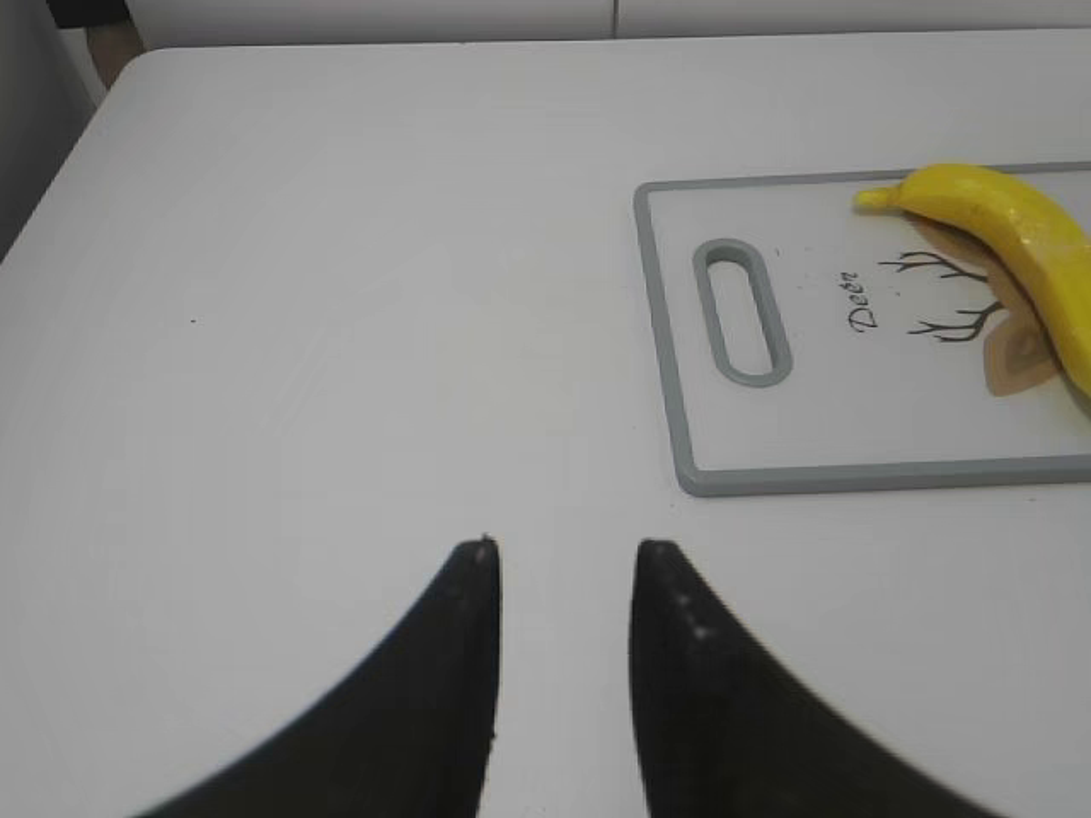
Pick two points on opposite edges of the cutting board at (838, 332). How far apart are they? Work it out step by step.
Actual size: about 20.0 cm
Opposite edges: (655, 341), (1038, 323)
Size in the image = sqrt((1038 - 655)^2 + (341 - 323)^2) = 383 px
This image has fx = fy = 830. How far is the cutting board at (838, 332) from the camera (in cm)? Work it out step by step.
Depth = focal length * actual size / size in the image = 830 * 20.0 / 383 = 43.3 cm
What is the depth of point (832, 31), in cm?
65.8
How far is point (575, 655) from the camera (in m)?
0.341
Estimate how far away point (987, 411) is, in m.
0.409
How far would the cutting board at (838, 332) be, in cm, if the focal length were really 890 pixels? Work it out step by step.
Depth = focal length * actual size / size in the image = 890 * 20.0 / 383 = 46.5 cm
